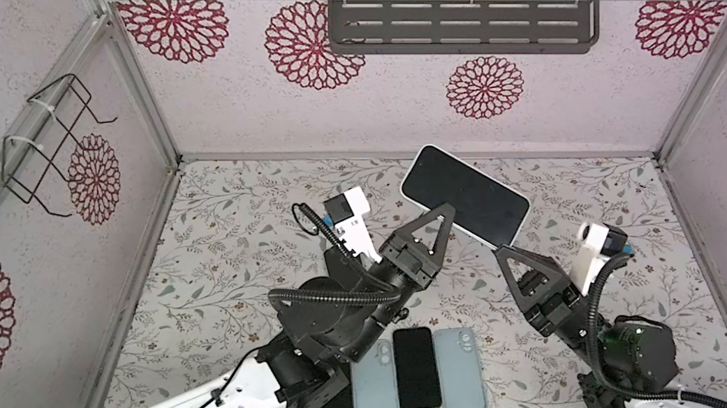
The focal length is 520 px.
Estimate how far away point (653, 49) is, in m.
1.074
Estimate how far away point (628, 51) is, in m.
1.076
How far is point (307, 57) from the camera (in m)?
1.073
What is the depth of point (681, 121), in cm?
118.4
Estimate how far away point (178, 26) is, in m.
1.010
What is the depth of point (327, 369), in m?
0.539
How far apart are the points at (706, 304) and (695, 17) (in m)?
0.559
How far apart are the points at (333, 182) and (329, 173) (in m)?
0.035
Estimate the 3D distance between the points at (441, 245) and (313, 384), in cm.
20.3
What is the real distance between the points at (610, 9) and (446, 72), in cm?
33.9
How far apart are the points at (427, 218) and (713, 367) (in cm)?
67.0
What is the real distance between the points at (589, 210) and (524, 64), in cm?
35.0
